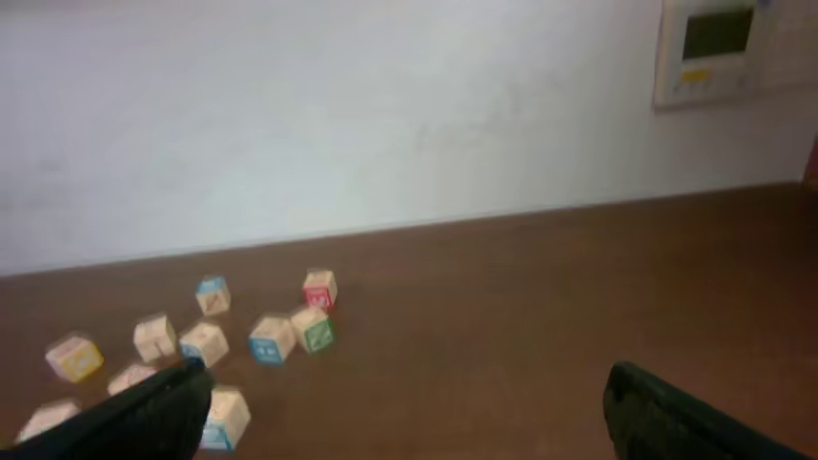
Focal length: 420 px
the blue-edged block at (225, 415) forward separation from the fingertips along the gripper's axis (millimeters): 158
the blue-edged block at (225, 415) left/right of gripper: left
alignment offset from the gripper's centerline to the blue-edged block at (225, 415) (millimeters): left by 141 and down by 195
